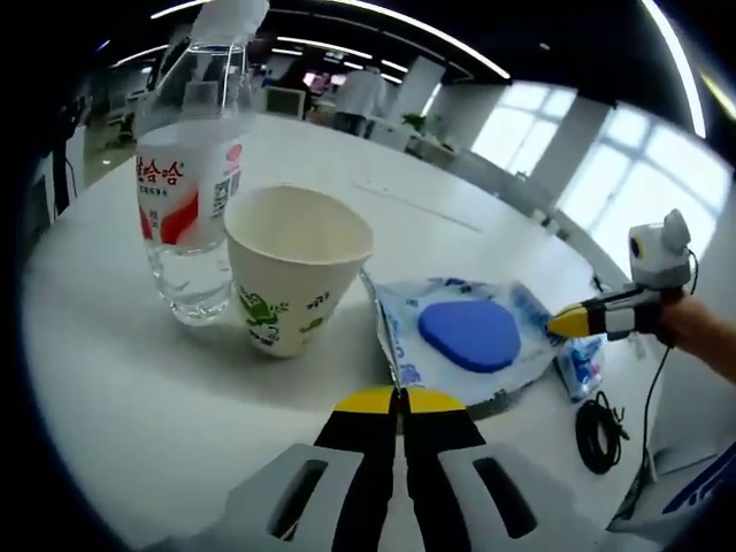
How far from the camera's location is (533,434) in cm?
15.6

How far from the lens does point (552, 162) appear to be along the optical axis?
227.8cm

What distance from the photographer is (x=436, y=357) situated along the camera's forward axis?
0.550ft

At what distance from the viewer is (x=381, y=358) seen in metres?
0.163

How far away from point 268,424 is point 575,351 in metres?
0.318

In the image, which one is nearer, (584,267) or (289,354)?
(289,354)

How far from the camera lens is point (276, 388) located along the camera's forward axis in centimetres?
11.8

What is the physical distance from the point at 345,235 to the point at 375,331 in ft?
0.269

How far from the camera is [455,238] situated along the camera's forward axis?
390mm

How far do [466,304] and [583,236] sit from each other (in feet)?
8.432

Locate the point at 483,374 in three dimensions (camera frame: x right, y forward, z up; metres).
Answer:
(0.071, 0.171, -0.070)

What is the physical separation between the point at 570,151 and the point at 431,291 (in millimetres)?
3190

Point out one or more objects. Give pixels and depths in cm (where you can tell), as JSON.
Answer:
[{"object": "clear bottle", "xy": [190, 196]}, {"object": "wipes pack", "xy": [466, 340], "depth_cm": 18.1}, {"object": "coiled black cable", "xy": [599, 434]}, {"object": "upright paper cup", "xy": [296, 265], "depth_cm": 8.1}]

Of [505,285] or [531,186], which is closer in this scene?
[505,285]

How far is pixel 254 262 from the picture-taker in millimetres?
79

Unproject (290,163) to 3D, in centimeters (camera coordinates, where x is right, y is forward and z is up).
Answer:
(-17.8, 36.4, 21.0)

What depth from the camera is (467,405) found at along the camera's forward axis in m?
0.149

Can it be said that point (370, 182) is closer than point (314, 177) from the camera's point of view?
No
